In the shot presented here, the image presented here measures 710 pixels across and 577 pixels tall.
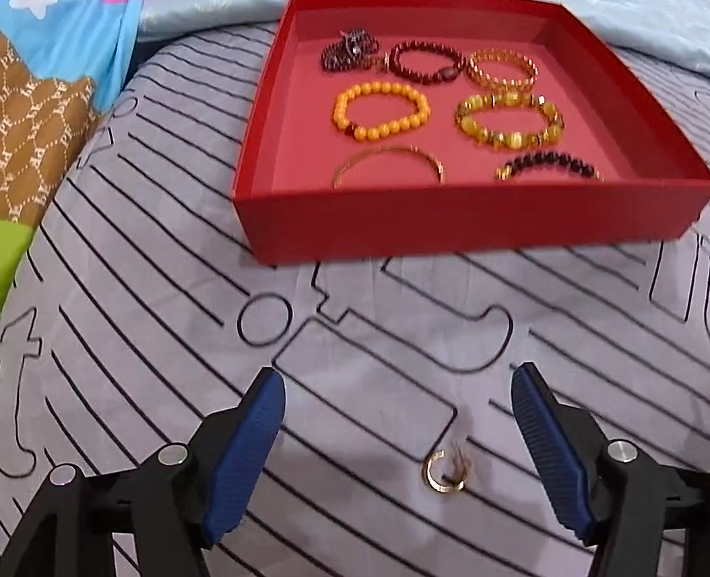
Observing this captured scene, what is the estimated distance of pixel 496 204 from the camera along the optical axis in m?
0.163

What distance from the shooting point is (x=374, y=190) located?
0.153 meters

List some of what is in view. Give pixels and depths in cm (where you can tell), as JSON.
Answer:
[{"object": "small gold ring", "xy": [445, 471]}, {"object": "red tray", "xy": [462, 221], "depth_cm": 17.2}, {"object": "gold bangle", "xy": [387, 163]}]

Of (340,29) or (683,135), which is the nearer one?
(683,135)

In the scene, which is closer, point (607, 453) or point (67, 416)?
point (607, 453)

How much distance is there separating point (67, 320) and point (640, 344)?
0.964ft

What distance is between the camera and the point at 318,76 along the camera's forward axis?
11.06 inches

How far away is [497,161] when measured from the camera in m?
0.228

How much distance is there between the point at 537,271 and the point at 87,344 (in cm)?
22.9

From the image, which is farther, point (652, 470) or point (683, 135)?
point (683, 135)

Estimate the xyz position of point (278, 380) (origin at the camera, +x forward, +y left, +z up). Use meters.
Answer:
(0.119, 0.023, -0.027)

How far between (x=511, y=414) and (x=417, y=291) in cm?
7.0

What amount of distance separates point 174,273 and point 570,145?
0.252 m

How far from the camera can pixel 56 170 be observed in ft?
0.830

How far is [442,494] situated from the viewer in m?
0.144

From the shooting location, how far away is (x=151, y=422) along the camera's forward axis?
0.159m

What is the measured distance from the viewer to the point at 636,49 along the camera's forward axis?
0.314 metres

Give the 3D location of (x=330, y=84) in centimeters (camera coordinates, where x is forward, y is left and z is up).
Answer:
(27.5, 2.0, 14.7)
